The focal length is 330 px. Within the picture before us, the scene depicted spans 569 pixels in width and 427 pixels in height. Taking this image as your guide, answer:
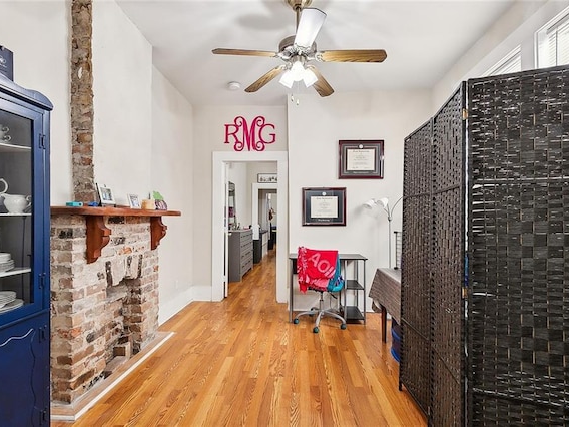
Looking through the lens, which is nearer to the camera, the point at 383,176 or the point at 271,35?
the point at 271,35

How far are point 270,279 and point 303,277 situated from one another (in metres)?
2.99

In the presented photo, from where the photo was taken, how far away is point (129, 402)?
219cm

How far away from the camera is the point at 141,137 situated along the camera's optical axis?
299 cm

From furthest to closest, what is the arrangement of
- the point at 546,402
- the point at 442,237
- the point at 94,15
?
the point at 94,15, the point at 442,237, the point at 546,402

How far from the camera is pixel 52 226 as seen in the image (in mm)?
2034

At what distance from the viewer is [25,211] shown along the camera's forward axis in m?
1.60

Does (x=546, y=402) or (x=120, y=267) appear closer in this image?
(x=546, y=402)

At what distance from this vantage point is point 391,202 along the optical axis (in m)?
4.33

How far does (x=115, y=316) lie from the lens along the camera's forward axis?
2800 millimetres

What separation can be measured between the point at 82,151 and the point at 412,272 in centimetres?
245

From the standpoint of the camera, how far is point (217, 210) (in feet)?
15.8

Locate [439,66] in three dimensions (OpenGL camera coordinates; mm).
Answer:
(1708, 1621, -3606)

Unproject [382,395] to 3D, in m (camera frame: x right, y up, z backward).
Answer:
(0.69, -1.29, -2.32)

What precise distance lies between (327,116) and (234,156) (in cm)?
144

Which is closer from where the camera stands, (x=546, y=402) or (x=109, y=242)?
(x=546, y=402)

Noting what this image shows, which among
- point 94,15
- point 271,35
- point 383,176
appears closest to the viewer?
point 94,15

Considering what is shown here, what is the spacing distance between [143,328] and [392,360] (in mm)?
2258

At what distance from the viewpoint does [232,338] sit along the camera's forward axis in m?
3.35

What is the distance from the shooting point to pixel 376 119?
4355 millimetres

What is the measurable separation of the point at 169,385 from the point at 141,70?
105 inches

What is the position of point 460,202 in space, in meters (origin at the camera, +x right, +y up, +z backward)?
(0.84, 0.05, -1.55)

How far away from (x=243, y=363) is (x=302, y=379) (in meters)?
0.55
